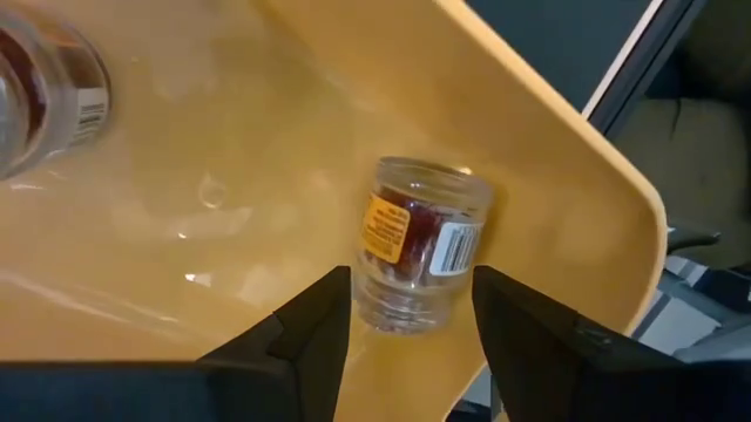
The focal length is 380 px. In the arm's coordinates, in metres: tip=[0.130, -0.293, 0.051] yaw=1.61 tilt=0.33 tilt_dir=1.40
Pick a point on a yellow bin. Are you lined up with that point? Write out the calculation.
Yellow bin: at (270, 129)
Where the gripper would land: (386, 244)
Gap right in the picture ≈ -0.033 m
Gap up in the picture ≈ 0.035 m
Picture right, in the arm's axes = (cos(yaw), sin(yaw)) = (cos(1.61), sin(1.61)) = (-0.039, 0.999)
Picture up, in the arm's axes = (-sin(yaw), cos(yaw)) = (-0.999, -0.039)
Move = gap right × picture right + gap up × picture up = -0.033 × (-0.039, 0.999) + 0.035 × (-0.999, -0.039) = (-0.034, -0.034) m
New position = tip + move = (0.130, -0.293) + (-0.034, -0.034) = (0.096, -0.327) m
Length of the move = √((-0.034)² + (-0.034)²) = 0.048 m
Lined up (within 0.02 m)? 0.048 ≥ 0.02, so no
